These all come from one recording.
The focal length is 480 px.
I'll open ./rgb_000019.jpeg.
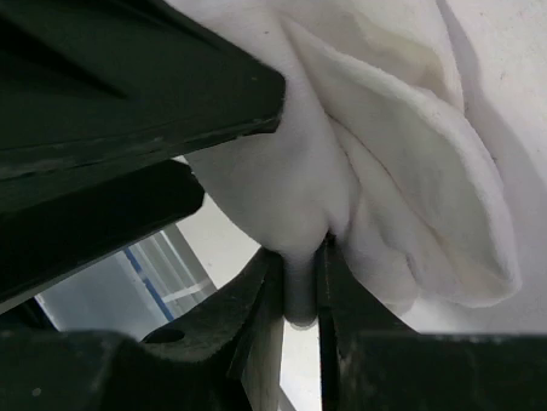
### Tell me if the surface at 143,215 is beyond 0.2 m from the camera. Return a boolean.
false

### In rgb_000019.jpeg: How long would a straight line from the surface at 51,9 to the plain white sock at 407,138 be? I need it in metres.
0.079

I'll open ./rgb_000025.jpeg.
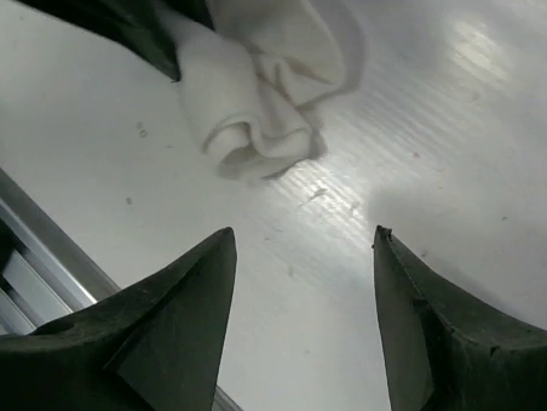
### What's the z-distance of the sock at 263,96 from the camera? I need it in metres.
0.216

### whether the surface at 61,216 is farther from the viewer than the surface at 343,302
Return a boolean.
true

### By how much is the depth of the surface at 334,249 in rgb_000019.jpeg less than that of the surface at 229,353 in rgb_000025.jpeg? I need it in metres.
0.125

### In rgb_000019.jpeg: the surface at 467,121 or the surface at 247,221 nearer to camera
surface at 467,121

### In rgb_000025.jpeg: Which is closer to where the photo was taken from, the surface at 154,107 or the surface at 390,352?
surface at 390,352

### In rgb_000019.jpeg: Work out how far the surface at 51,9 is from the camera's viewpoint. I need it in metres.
0.081

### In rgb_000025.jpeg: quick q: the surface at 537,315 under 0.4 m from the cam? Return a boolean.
true

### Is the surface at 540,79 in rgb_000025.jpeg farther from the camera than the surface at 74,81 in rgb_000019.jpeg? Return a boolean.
true

